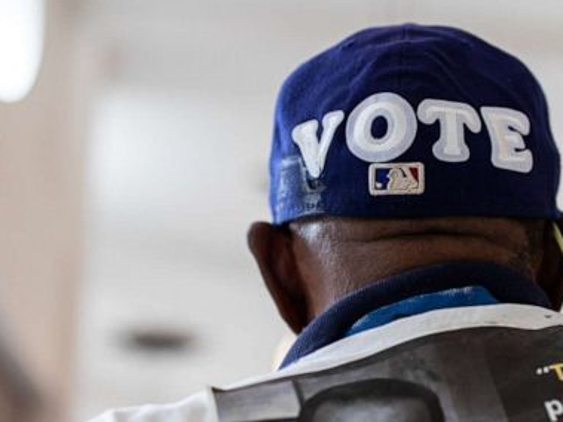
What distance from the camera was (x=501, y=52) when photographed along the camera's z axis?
134cm

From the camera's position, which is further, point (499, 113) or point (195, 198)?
point (195, 198)

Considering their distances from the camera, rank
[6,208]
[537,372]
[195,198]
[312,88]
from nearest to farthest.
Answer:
[537,372] < [312,88] < [6,208] < [195,198]

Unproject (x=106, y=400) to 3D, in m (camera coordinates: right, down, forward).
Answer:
(-2.61, 2.85, 20.28)

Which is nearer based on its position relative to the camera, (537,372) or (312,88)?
(537,372)

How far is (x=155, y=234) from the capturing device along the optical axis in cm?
1409

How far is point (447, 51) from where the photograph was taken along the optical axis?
129 cm

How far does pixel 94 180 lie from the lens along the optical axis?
12733 mm

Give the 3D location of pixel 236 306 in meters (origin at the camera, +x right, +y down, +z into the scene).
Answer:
(-0.51, 1.13, 15.69)

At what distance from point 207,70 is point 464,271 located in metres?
9.70

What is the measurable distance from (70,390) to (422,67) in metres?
9.80

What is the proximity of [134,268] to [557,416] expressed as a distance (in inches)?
555

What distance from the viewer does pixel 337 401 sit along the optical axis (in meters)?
1.05

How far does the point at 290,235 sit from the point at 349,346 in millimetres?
205

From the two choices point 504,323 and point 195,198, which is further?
point 195,198

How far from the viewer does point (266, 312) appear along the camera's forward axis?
1580 cm

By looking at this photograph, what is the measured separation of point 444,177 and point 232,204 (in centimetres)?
1174

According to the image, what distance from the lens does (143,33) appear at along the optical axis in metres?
10.6

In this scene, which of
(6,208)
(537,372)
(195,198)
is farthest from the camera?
(195,198)

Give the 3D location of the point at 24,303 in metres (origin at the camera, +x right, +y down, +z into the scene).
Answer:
(-1.71, 0.63, 9.18)

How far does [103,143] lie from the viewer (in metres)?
12.3

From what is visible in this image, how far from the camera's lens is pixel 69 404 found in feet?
35.3

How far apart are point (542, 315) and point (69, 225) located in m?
9.66
